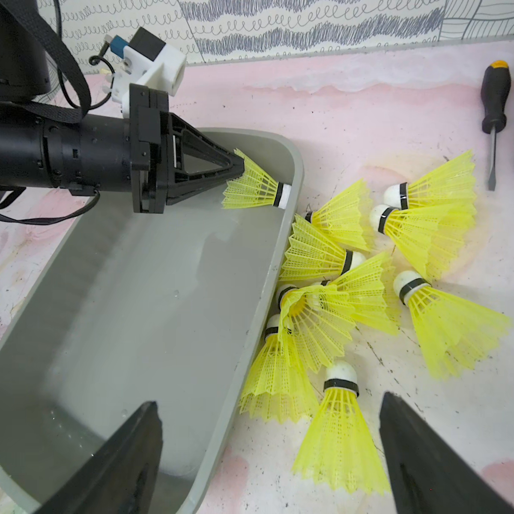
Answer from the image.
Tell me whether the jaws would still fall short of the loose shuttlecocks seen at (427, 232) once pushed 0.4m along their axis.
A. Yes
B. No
B.
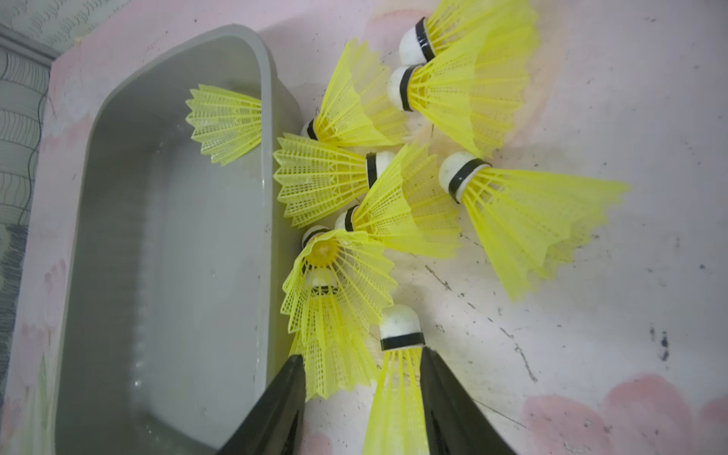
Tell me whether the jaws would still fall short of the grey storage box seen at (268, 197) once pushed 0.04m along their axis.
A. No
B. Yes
B.
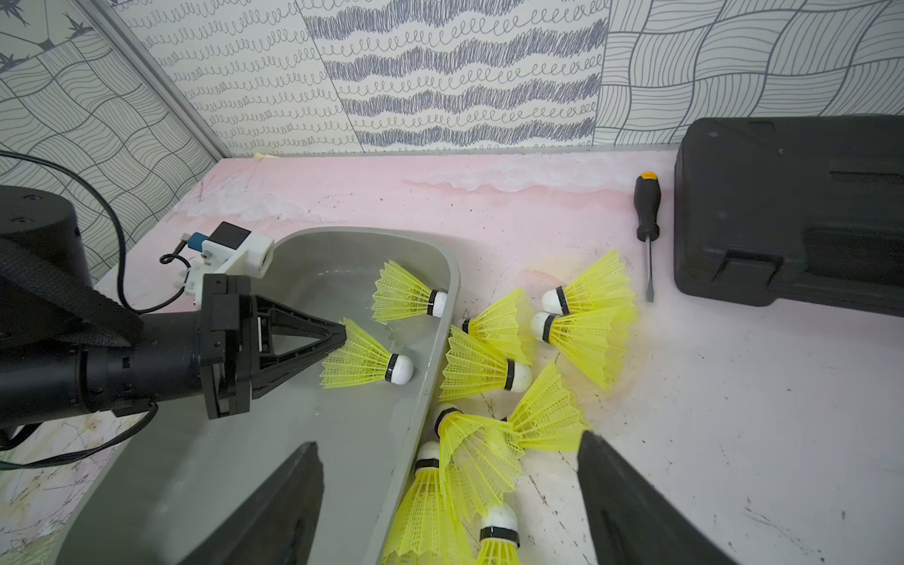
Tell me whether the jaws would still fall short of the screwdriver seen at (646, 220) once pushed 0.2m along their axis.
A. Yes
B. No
A.
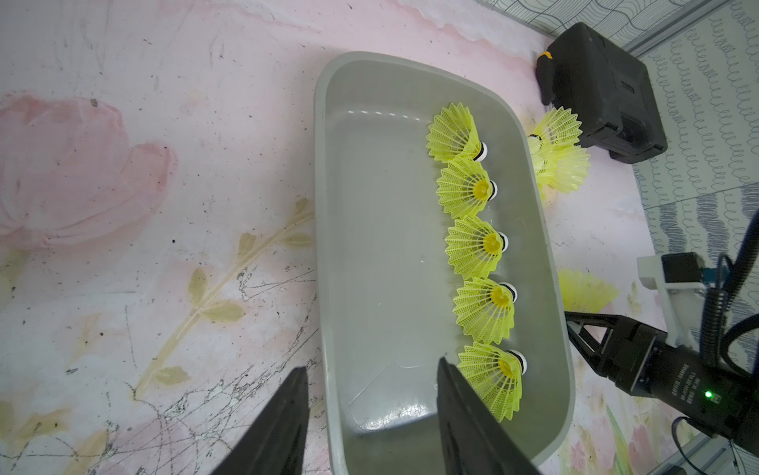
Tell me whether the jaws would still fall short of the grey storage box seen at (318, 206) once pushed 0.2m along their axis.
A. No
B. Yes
A.
